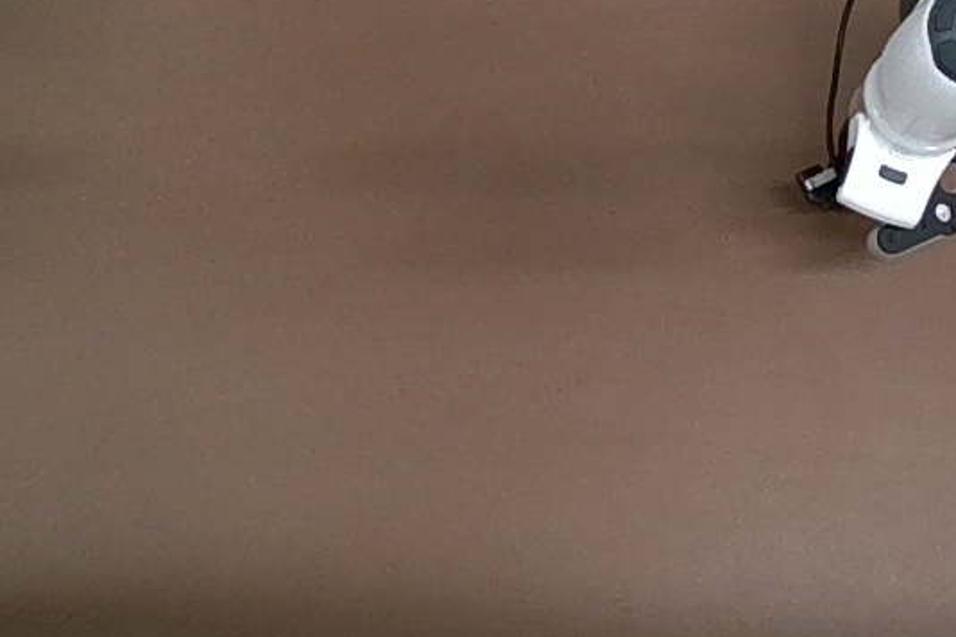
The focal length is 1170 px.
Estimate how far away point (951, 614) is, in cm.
99.1
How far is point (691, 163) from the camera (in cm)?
112.1
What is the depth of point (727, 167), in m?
1.122
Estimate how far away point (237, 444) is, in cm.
103.5
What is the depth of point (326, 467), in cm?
103.0
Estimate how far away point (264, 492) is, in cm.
102.1
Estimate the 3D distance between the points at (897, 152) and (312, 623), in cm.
62.4
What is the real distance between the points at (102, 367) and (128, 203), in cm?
15.8
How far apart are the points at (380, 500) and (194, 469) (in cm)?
16.8
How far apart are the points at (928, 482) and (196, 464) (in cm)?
64.5
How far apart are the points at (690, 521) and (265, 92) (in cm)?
57.9
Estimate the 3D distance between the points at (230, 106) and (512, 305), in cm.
34.6
